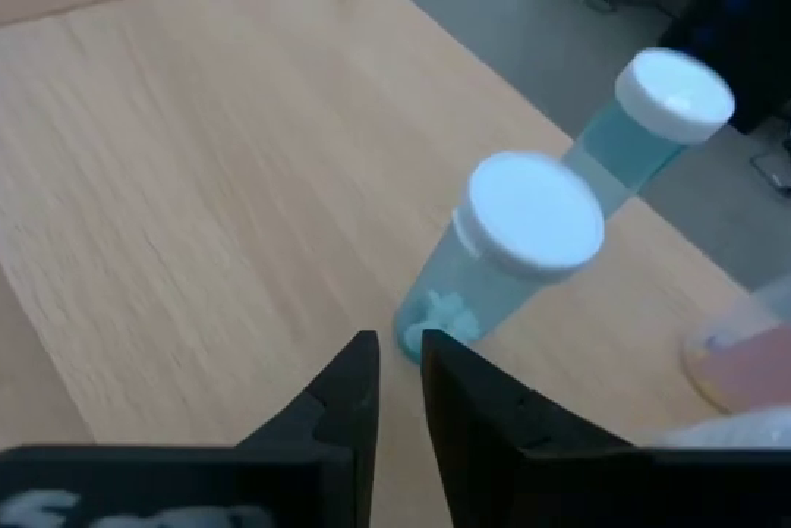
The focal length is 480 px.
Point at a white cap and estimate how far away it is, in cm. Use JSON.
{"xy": [674, 94], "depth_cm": 11.0}
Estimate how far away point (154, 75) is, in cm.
17.0
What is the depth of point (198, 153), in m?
0.156
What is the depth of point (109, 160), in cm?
14.8
